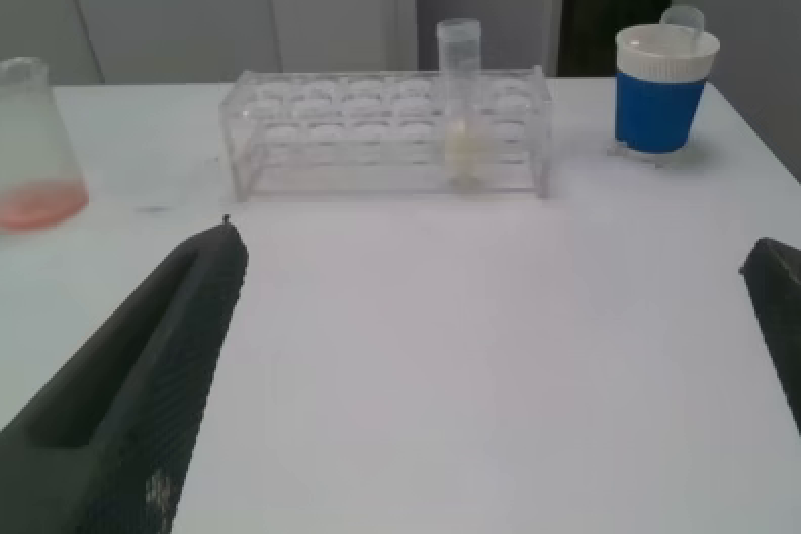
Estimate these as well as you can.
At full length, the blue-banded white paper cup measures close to 0.11 meters.
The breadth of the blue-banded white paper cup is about 0.06 meters.
